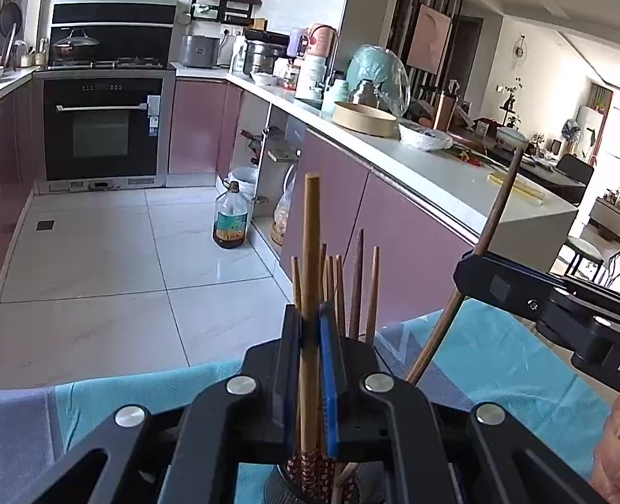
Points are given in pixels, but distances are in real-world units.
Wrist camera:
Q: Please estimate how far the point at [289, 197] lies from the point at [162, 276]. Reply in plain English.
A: About 0.71 metres.
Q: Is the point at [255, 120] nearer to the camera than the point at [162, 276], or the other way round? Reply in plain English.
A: The point at [162, 276], I think.
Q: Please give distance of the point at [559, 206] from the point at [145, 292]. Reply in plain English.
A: About 1.69 metres apart.
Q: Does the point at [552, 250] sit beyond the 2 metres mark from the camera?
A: No.
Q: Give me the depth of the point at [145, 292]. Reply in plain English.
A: It's 1.47 metres away.
